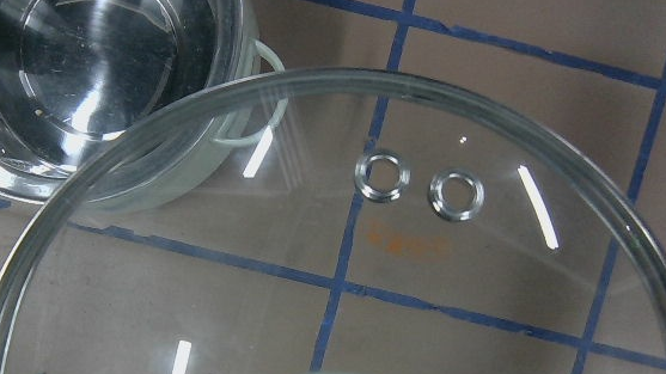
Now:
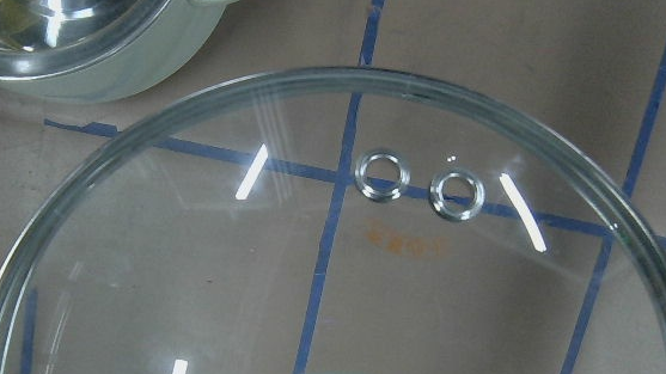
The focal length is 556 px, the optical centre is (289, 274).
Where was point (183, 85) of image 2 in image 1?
[197, 197]
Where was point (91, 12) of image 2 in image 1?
[119, 135]
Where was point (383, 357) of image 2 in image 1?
out of view
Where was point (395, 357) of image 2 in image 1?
out of view
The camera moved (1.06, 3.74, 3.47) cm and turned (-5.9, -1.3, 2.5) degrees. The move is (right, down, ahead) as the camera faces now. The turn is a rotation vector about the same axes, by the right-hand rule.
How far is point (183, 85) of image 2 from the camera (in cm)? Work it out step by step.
Match in image 1: (197, 197)
Lens distortion: small
With the camera's turn undone = (197, 197) rotated by (5.9, 1.3, -2.5) degrees = (204, 142)
Disparity in y = 142 − 85 = 57 px
Pixels from centre = 142 − 274 = -132 px
Depth = (focal length × move down − pixels from centre × move ahead) / disparity = (556 × 3.74 − (-132) × 3.47) / 57 = (2079.44 − (-458.04)) / 57 = 2537.48 / 57 = 44.5 cm
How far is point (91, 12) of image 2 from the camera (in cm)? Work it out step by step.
Match in image 1: (119, 135)
Lens distortion: small
With the camera's turn undone = (119, 135) rotated by (5.9, 1.3, -2.5) degrees = (120, 81)
Disparity in y = 81 − 12 = 69 px
Pixels from centre = 81 − 274 = -193 px
Depth = (focal length × move down − pixels from centre × move ahead) / disparity = (556 × 3.74 − (-193) × 3.47) / 69 = (2079.44 − (-669.71)) / 69 = 2749.15 / 69 = 39.8 cm
